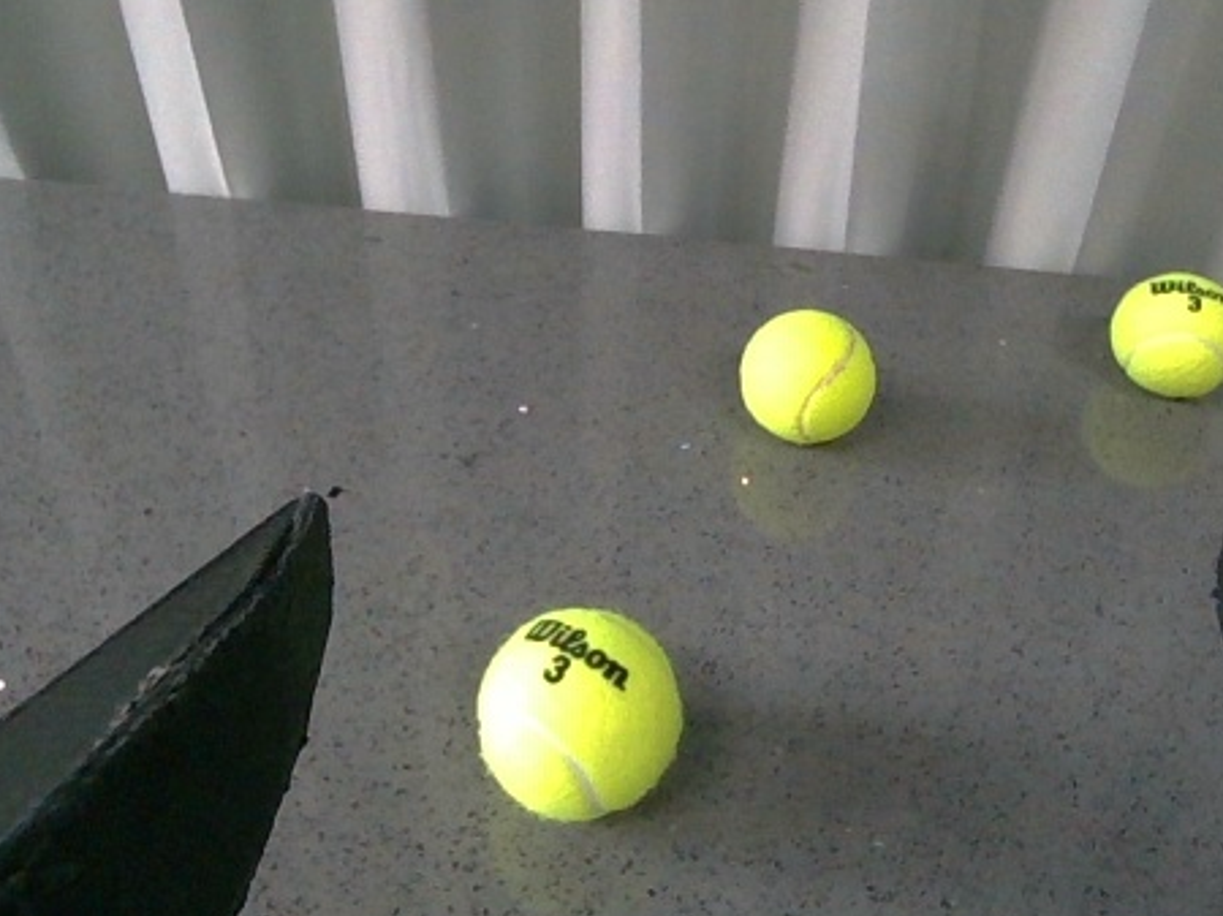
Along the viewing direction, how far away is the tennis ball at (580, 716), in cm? The tennis ball at (580, 716) sits about 33.9 centimeters away.
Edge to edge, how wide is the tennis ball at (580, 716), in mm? My estimate is 68 millimeters.
